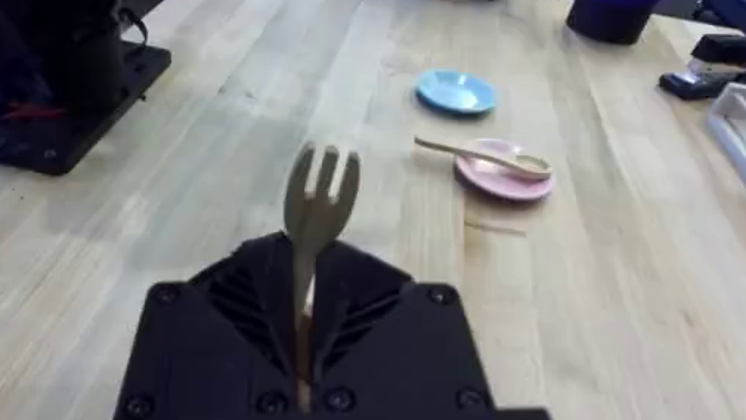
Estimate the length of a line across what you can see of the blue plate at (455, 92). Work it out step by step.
Physical size ≈ 7.4 cm
Edges: (418, 83), (493, 101)
Size in pixels = sqrt((493 - 418)^2 + (101 - 83)^2) = 77 px
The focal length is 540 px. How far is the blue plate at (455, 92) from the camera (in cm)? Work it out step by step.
Distance = focal length * physical size / size in pixels = 540 * 7.4 / 77 = 51.9 cm
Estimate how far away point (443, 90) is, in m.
0.537
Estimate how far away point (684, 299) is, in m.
0.364
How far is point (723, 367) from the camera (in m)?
0.325
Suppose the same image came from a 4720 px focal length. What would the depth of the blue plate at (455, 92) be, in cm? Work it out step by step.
Distance = focal length * physical size / size in pixels = 4720 * 7.4 / 77 = 453.6 cm
